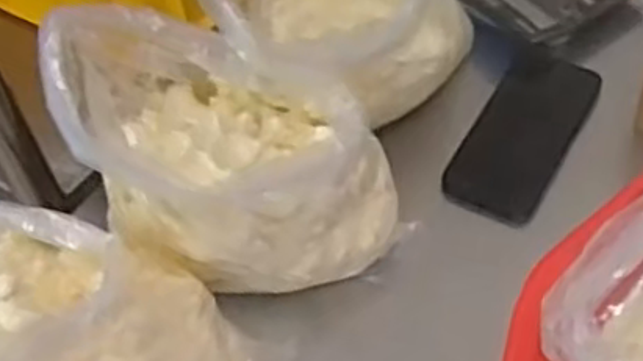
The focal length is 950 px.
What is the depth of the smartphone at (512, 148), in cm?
80.0
